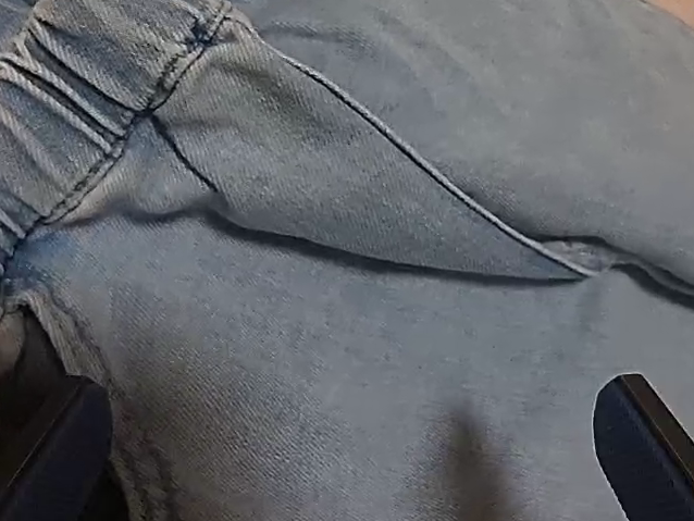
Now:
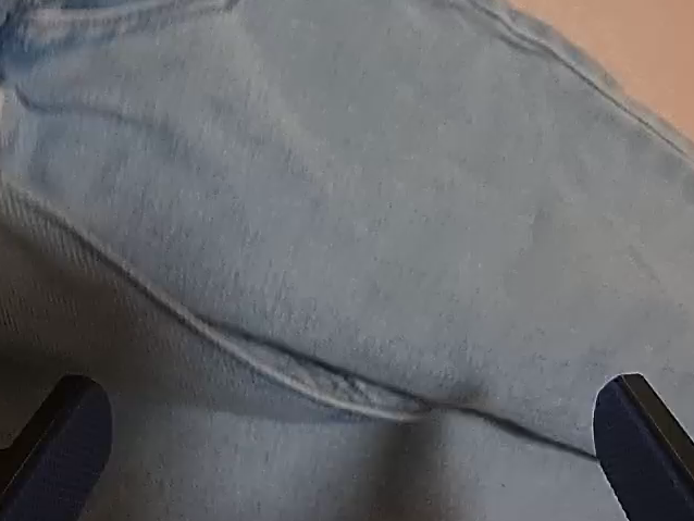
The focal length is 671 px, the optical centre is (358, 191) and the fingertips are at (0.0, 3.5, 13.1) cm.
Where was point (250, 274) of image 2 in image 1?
[442, 139]
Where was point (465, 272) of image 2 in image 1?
[594, 136]
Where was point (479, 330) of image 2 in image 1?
[618, 173]
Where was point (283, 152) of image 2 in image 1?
[440, 52]
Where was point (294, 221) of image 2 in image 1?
[461, 101]
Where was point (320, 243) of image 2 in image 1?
[481, 119]
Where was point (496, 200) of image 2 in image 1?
[601, 80]
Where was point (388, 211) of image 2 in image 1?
[523, 95]
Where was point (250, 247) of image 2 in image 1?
[437, 120]
